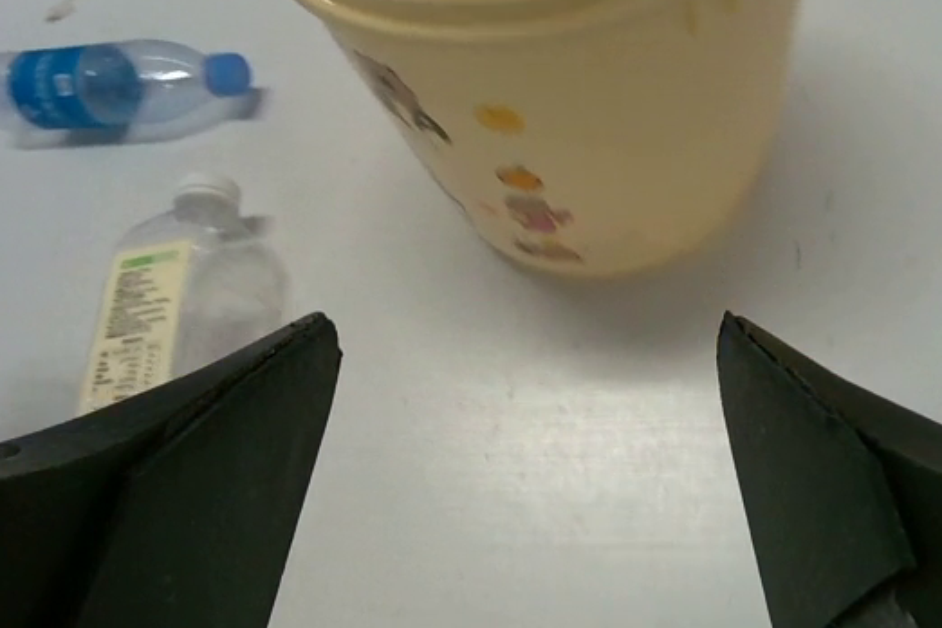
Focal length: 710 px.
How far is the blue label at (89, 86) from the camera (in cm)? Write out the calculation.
Real size: about 9.9 cm
Edges: (10, 93), (139, 83)
Apparent size = sqrt((139 - 10)^2 + (93 - 83)^2) = 129 px
Distance from the camera = focal length * real size / apparent size = 710 * 9.9 / 129 = 54.5 cm
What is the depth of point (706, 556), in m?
0.35
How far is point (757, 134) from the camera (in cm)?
35.6
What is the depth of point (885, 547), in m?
0.07
